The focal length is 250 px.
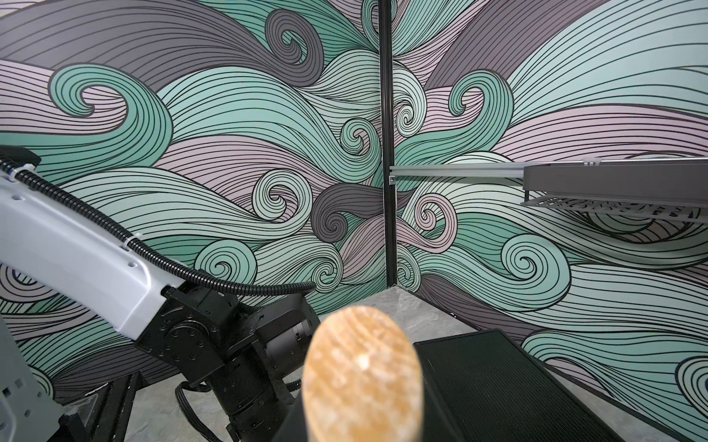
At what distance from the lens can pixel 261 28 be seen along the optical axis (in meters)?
0.617

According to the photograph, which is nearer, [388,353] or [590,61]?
[388,353]

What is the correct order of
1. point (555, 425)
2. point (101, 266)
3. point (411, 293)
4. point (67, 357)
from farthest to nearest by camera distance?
point (411, 293) → point (67, 357) → point (555, 425) → point (101, 266)

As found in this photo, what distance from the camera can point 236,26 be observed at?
0.588 meters

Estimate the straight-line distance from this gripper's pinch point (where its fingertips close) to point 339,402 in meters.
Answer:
0.029

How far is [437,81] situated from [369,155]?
28.7cm

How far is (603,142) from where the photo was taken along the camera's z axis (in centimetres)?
44.2

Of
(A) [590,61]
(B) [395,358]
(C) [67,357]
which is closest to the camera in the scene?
(B) [395,358]

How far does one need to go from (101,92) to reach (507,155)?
0.852 meters

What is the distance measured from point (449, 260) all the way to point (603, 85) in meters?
0.496

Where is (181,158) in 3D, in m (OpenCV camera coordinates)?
(-0.403, -0.128, 0.560)

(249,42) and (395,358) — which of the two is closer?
(395,358)

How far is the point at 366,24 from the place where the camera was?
30.58 inches

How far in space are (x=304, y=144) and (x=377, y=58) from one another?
37.8 centimetres

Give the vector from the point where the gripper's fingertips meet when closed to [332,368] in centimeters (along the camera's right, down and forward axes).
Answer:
(-0.9, -0.9, -2.2)

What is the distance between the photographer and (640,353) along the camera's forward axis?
1.465 feet

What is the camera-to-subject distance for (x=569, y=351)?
53.6cm

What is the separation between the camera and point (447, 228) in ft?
2.473

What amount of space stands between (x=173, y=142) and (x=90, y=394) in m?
0.516

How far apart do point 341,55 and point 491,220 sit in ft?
2.020

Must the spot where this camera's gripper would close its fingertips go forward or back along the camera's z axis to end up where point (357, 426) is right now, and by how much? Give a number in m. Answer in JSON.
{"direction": "back", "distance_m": 0.032}

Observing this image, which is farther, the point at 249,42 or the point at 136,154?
the point at 249,42

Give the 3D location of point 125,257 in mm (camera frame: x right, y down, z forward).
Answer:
(-213, 32, 225)

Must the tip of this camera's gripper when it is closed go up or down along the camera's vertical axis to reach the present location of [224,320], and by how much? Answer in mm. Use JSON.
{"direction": "down", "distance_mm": 48}

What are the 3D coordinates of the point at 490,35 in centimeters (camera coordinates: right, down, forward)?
(29.8, -39.4, 57.1)

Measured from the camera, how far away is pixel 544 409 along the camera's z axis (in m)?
0.383

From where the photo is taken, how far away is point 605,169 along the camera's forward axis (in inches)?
12.92
